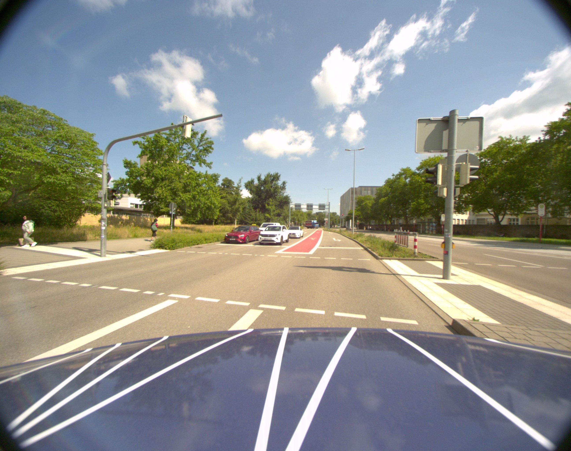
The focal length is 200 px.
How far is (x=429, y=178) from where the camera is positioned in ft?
17.9

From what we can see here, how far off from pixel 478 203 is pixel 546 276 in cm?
3581

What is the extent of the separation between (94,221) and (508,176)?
58235mm

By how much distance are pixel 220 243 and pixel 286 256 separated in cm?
801

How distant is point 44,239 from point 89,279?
35.9ft

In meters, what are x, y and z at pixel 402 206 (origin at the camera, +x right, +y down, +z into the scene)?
(28.84, -5.30, 50.02)

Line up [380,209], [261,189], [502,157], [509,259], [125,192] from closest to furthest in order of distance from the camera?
[509,259] → [125,192] → [502,157] → [380,209] → [261,189]

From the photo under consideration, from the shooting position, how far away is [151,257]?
33.5ft

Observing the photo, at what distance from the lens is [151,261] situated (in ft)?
30.5

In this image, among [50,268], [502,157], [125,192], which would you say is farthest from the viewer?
[502,157]

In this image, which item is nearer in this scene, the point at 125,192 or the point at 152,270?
the point at 152,270

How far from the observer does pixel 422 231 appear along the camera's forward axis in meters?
51.0

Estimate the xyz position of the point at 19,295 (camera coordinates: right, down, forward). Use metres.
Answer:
(-6.44, 1.64, 4.83)

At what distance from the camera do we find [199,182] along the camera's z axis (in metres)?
23.6

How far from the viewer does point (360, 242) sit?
16.6 m

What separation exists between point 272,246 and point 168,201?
14425 millimetres

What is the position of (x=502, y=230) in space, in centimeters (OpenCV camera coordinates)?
(3794, 52, 3518)

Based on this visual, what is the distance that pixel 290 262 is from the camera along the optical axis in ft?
29.7

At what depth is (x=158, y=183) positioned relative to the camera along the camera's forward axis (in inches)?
940

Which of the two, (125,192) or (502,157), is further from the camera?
(502,157)

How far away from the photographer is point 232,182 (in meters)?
43.5

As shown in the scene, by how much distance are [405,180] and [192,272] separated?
61.5m

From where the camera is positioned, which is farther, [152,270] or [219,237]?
[219,237]
